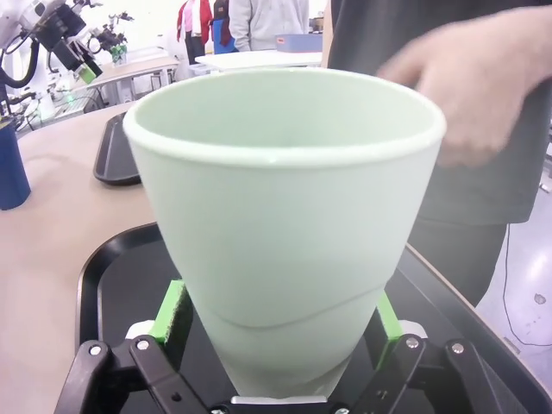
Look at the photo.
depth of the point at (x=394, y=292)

Somewhere near 0.221 meters.

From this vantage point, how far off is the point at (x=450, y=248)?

Around 0.302 meters.

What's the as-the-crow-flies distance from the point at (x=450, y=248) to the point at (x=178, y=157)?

Approximately 0.328 meters.

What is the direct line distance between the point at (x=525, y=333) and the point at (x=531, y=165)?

It comes to 1.327 meters.

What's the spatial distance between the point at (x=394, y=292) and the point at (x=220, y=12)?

Around 3.665 meters.

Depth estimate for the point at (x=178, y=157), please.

It's roughly 0.051 meters from the lens.

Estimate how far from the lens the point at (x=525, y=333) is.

That's 1.025 meters.

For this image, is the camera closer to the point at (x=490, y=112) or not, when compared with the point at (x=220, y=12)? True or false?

True

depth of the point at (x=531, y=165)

Depth: 0.233 meters.

